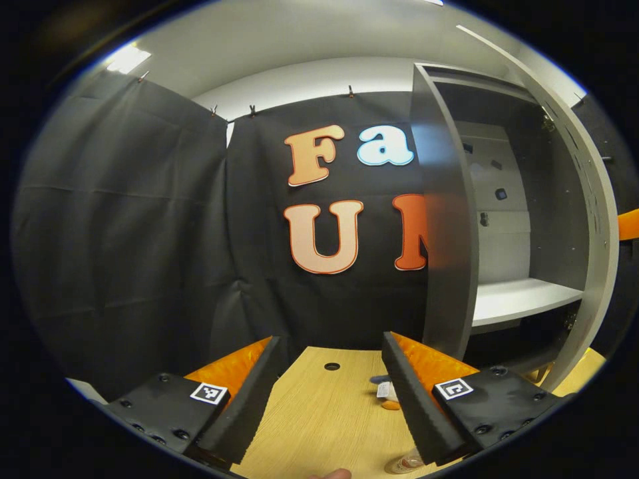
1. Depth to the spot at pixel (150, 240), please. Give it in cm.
64 cm.
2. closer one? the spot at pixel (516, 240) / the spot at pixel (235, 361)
The spot at pixel (235, 361).
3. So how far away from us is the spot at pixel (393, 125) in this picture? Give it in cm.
78 cm.
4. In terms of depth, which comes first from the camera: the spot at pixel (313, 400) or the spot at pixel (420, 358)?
The spot at pixel (420, 358).
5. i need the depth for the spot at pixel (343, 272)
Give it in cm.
80 cm.
